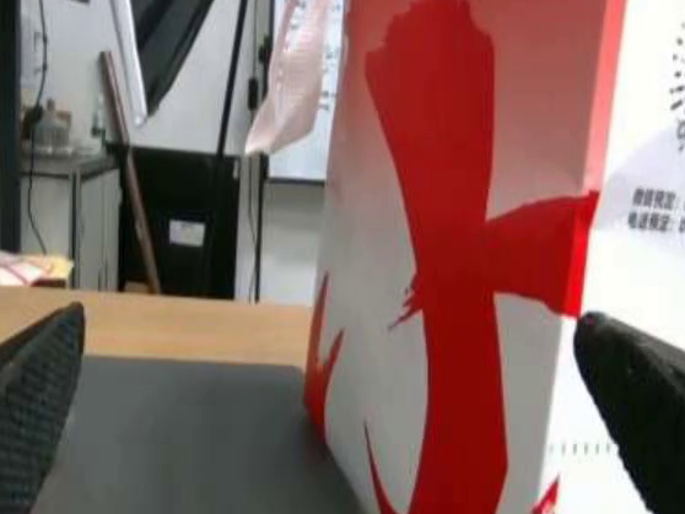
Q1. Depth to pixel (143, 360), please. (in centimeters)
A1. About 54.9 centimeters

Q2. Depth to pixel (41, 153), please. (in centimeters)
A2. About 171.0 centimeters

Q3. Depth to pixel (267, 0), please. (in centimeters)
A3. About 244.6 centimeters

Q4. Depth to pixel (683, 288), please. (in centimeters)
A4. About 21.9 centimeters

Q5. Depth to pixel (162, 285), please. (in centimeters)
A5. About 270.3 centimeters

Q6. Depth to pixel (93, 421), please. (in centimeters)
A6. About 42.7 centimeters

